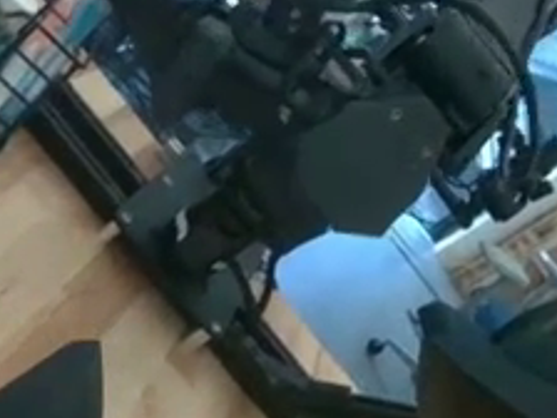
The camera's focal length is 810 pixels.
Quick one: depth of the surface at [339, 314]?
337.3 centimeters
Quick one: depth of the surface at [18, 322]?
46.8 centimeters
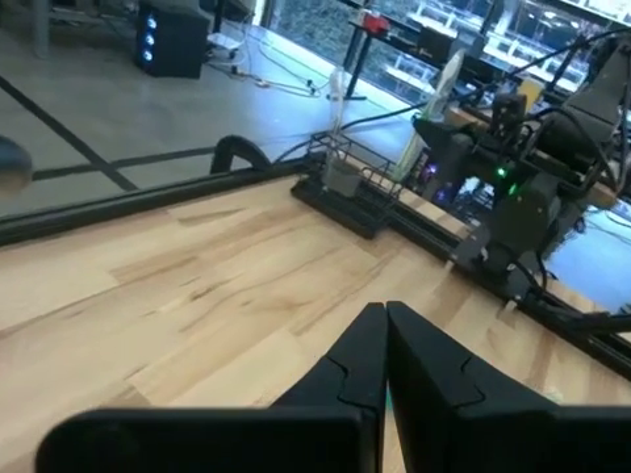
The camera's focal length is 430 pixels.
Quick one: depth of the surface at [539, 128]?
46.2 centimeters
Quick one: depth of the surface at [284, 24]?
531.7 centimeters
